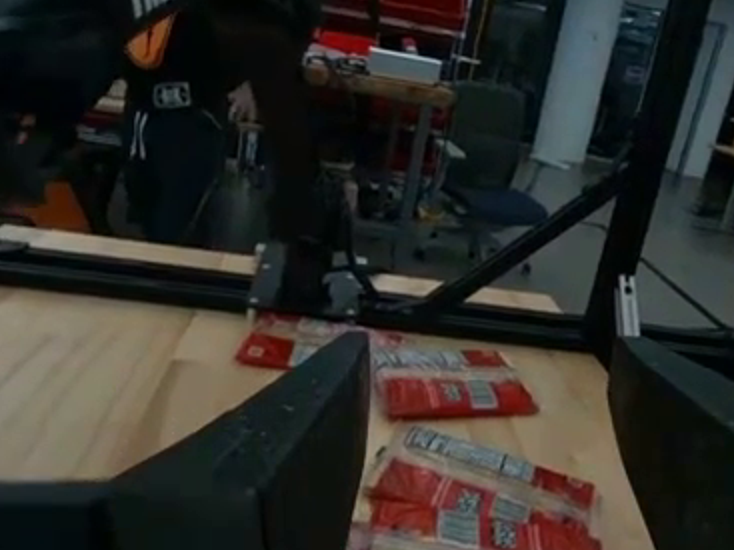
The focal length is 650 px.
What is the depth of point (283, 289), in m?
0.72
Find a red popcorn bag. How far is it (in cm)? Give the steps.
Location: (545, 541)
Endpoints: (370, 523), (601, 545)
Apparent span = √((601 − 370)² + (545 − 523)²) = 232 px
True span ≈ 15.8 cm
Distance = focal length × true span / apparent span = 650 × 15.8 / 232 = 44.3 cm
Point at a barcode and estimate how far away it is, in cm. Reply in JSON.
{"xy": [457, 525], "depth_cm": 42.8}
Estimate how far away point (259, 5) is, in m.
0.46
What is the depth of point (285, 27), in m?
0.49
